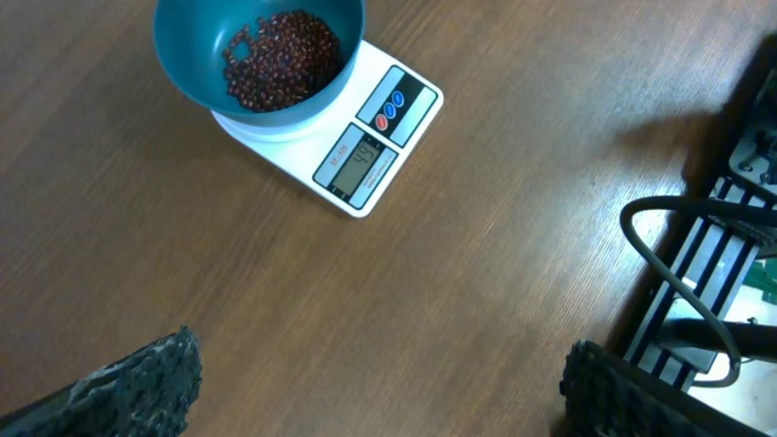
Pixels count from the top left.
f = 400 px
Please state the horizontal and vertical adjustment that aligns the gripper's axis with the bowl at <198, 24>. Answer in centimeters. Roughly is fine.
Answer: The in-plane displacement from the gripper axis to the bowl at <198, 24> amounts to 17 cm left and 7 cm up.
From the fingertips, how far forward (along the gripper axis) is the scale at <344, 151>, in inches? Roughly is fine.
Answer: 12 in or so.
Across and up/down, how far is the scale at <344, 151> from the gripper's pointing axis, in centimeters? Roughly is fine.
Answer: Move the gripper 4 cm left and 4 cm down.
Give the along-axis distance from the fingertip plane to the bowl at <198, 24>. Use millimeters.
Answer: It's 319 mm.
